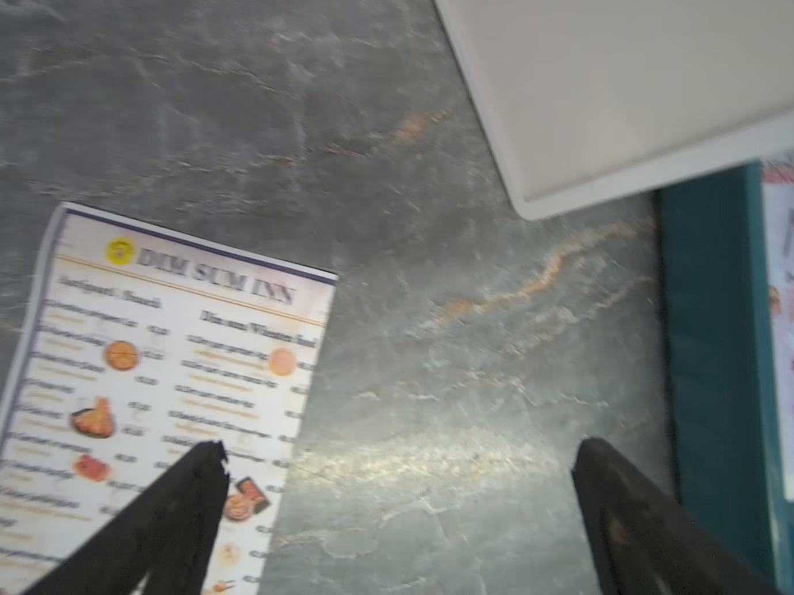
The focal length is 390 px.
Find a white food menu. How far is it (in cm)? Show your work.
Position in the image: (174, 330)
Opposite edges: (3, 397), (286, 474)
Span in pixels = sqrt((286 - 3)^2 + (474 - 397)^2) = 293 px
Actual span: about 14.1 cm
Depth = focal length * actual span / span in pixels = 390 * 14.1 / 293 = 18.8 cm
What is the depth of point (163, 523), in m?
0.072
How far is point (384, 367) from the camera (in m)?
0.216
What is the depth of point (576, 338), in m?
0.233
